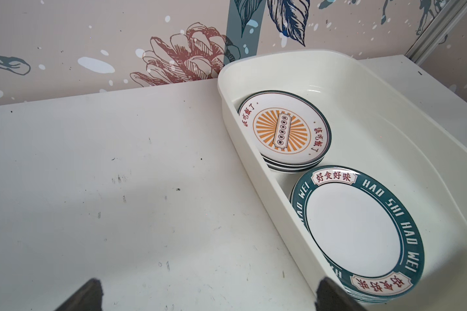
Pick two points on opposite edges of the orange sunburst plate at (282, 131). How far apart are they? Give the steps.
True size ≈ 18.0 cm
Opposite edges: (263, 91), (312, 166)
Size in the image = √((312 − 263)² + (166 − 91)²) = 90 px
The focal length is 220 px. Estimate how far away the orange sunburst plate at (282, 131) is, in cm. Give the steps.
Distance from the camera = focal length × true size ÷ size in the image = 220 × 18.0 ÷ 90 = 44.0 cm
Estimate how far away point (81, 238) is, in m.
0.300
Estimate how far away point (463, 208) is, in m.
0.344
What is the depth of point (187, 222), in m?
0.328
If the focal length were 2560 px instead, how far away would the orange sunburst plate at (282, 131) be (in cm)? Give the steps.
Distance from the camera = focal length × true size ÷ size in the image = 2560 × 18.0 ÷ 90 = 512.0 cm
